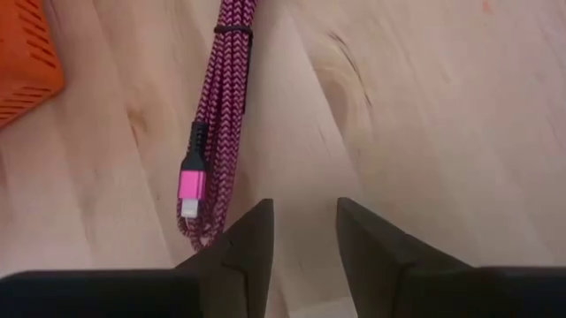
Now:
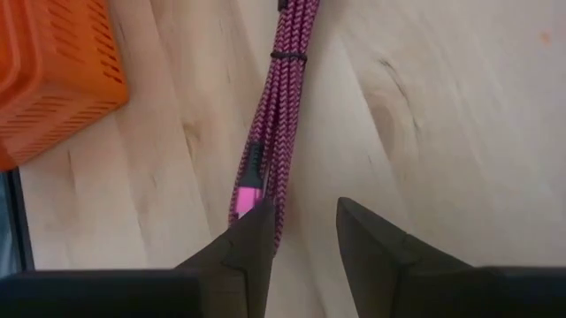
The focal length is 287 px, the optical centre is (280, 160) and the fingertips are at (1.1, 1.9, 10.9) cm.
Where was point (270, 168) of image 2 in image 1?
[216, 150]
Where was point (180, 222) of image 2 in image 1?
[128, 217]
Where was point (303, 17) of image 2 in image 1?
out of view
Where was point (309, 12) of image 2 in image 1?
out of view
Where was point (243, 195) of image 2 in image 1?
[186, 179]
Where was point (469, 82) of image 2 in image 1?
[418, 54]
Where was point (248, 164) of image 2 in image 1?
[192, 146]
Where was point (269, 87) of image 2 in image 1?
[212, 63]
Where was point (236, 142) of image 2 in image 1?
[185, 130]
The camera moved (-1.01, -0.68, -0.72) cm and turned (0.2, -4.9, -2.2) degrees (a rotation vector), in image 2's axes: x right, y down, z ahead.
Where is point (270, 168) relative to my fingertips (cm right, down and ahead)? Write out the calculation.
Match in image 1: (216, 150)
Lens distortion: small
Corrected for the turn = (216, 150) rotated by (-0.2, 4.9, 2.2) degrees = (242, 149)
Disparity in x = 242 - 270 = -28 px
Pixels from centre = 242 - 280 = -38 px
Depth = (focal length * move right - pixels from centre * move ahead) / disparity = (287 * (-1.01) - (-38) * (-0.72)) / (-28) = (-289.87 - 27.36) / (-28) = -317.23 / (-28) = 11.3 cm
Right of the camera = (x - centre x) * depth / focal length = (270 - 280) * 11.3 / 287 = -0.4 cm
Down from the camera = (y - centre y) * depth / focal length = (168 - 160) * 11.3 / 287 = 0.3 cm
From the fingertips = (right, down, depth) - fingertips = (-0.4, 0.3, 11.3) - (1.1, 1.9, 10.9) = (-1.5, -1.6, 0.4) cm
Is that point where the fingertips would close? maybe
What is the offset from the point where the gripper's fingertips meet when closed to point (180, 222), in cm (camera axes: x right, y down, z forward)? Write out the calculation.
Match in image 1: (128, 217)
Lens distortion: small
Corrected for the turn = (128, 217) rotated by (-0.2, 4.9, 2.2) degrees = (156, 211)
Disparity in x = 156 - 180 = -24 px
Pixels from centre = 156 - 280 = -124 px
Depth = (focal length * move right - pixels from centre * move ahead) / disparity = (287 * (-1.01) - (-124) * (-0.72)) / (-24) = (-289.87 - 89.28) / (-24) = -379.15 / (-24) = 15.8 cm
Right of the camera = (x - centre x) * depth / focal length = (180 - 280) * 15.8 / 287 = -5.5 cm
Down from the camera = (y - centre y) * depth / focal length = (222 - 160) * 15.8 / 287 = 3.4 cm
From the fingertips = (right, down, depth) - fingertips = (-5.5, 3.4, 15.8) - (1.1, 1.9, 10.9) = (-6.6, 1.5, 4.9) cm
Is that point where the fingertips would close? no
